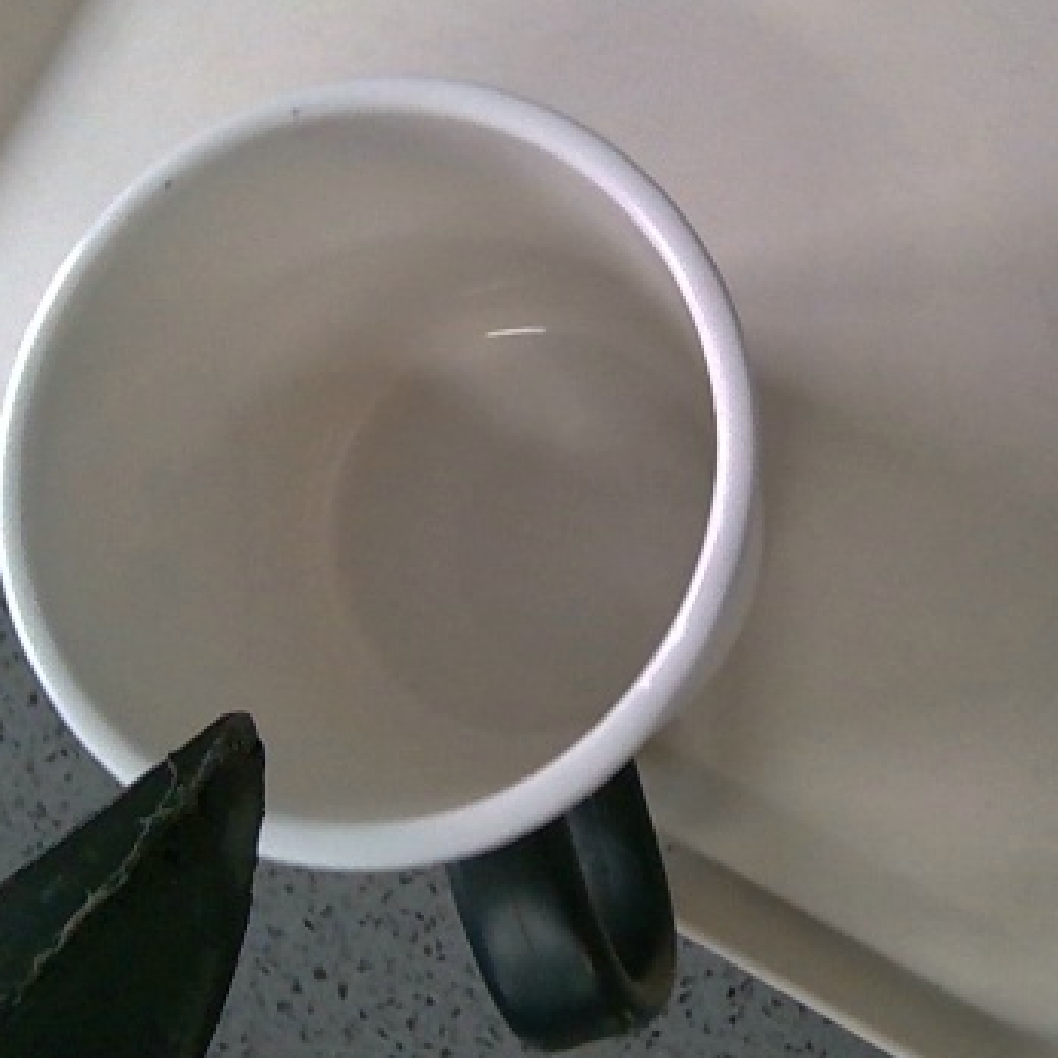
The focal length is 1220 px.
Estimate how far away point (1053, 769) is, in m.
0.207
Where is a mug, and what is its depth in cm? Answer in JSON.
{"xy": [379, 422], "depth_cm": 23.2}
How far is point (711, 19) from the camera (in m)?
0.240
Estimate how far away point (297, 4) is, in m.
0.254
